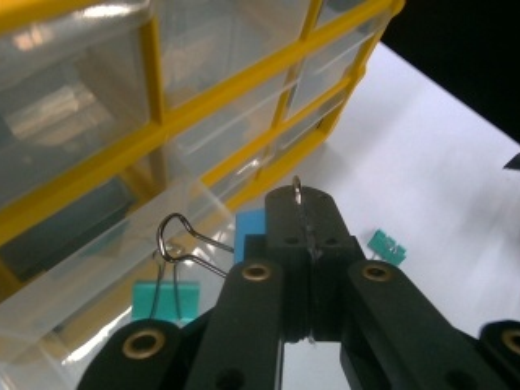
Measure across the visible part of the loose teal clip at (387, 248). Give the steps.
Real size ≈ 4.2 cm
Edge pixels: (373, 237), (402, 260)
Size in the image = √((402 − 373)² + (260 − 237)²) = 37 px
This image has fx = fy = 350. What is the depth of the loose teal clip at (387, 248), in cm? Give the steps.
Depth = focal length × real size / size in the image = 350 × 4.2 / 37 = 39.7 cm
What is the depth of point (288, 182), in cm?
44.6
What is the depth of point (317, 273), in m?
0.080
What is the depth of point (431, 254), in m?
0.434
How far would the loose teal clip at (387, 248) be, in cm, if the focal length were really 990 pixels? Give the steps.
Depth = focal length × real size / size in the image = 990 × 4.2 / 37 = 112.4 cm
